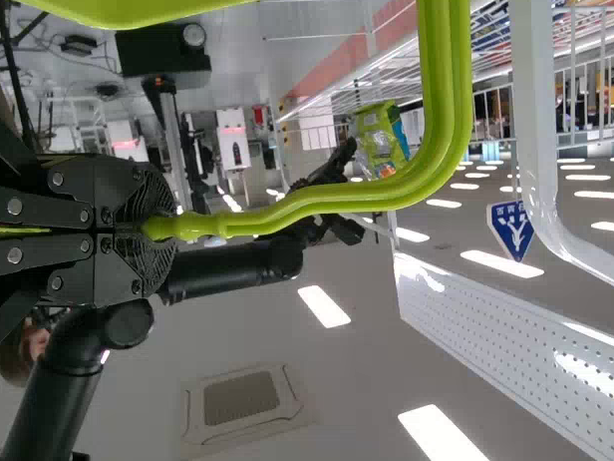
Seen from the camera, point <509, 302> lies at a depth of 24.6 inches.
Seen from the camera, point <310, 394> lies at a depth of 114.1 inches.
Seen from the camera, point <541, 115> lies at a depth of 8.6 inches.
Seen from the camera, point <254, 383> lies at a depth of 121.7 inches.
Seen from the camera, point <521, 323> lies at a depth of 24.0 inches.
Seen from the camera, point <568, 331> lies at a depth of 20.7 inches.
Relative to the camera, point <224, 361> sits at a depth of 136.5 inches.
